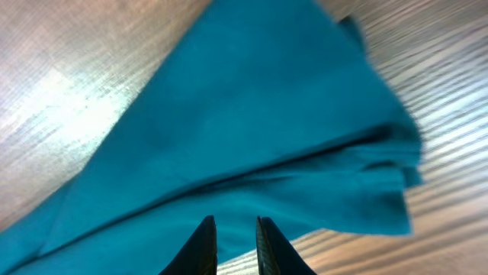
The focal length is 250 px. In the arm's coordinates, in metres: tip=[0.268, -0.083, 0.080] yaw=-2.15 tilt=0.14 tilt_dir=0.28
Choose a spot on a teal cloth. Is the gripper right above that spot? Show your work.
Teal cloth: at (264, 130)
Going straight down, the gripper lands at: (255, 144)
Error right in the image: about 0.006 m
Error up in the image: about 0.010 m
Image right, in the arm's axes = (cos(yaw), sin(yaw)) = (cos(-2.15), sin(-2.15)) = (-0.547, -0.837)
Image up, in the arm's axes = (-sin(yaw), cos(yaw)) = (0.837, -0.547)
Move = error right * image right + error up * image up = 0.006 * (-0.547, -0.837) + 0.010 * (0.837, -0.547) = (0.005, -0.010) m
New position = tip + move = (0.268, -0.083) + (0.005, -0.010) = (0.273, -0.093) m
Length of the move = sqrt(0.005^2 + (-0.010)^2) = 0.011 m
Lined up (within 0.02 m)? 0.011 < 0.02, so yes
